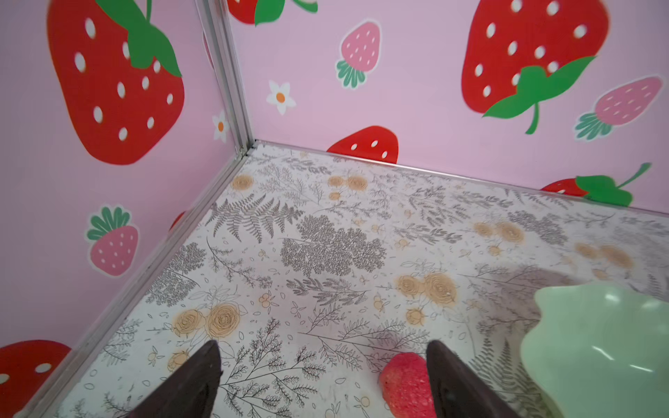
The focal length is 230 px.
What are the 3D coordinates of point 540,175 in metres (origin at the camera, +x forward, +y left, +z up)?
(0.433, -0.397, 0.071)

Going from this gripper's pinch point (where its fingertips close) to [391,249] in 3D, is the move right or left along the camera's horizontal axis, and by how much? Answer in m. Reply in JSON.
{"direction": "right", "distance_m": 0.094}

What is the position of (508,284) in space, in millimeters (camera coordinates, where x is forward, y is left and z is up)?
(305, -238, -83)

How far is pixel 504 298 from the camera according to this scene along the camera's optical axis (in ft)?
0.96

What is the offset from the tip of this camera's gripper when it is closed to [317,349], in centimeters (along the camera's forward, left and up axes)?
(16.0, 0.9, -8.4)

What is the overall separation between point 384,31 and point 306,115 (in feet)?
0.57

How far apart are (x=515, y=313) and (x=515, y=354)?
0.05 meters

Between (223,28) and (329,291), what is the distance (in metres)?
0.40

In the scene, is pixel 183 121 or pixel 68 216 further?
pixel 183 121

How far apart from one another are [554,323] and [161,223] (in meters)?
0.52

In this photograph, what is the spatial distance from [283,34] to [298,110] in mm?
109

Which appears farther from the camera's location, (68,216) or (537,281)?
(537,281)

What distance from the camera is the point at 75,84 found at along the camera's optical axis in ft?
0.81

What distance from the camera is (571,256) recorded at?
1.095 feet

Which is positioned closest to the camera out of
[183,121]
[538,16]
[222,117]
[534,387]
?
[534,387]

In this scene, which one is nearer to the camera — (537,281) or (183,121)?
(537,281)

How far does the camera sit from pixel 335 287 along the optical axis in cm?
29.9

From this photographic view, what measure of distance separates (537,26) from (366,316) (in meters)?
0.41

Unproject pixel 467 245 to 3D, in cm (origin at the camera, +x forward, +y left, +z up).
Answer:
(34.2, -20.6, -4.0)

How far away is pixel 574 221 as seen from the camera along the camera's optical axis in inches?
14.84

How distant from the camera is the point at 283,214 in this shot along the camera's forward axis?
0.38 meters

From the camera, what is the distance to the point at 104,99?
276 millimetres

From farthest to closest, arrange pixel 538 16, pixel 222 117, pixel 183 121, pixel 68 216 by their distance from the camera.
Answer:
pixel 222 117 → pixel 183 121 → pixel 538 16 → pixel 68 216

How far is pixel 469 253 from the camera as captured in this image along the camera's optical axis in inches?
13.14

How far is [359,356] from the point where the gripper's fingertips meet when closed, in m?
0.18

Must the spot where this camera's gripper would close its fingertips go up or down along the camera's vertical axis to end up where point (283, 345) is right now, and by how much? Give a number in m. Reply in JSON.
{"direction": "down", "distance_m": 0.081}

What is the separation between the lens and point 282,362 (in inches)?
9.68
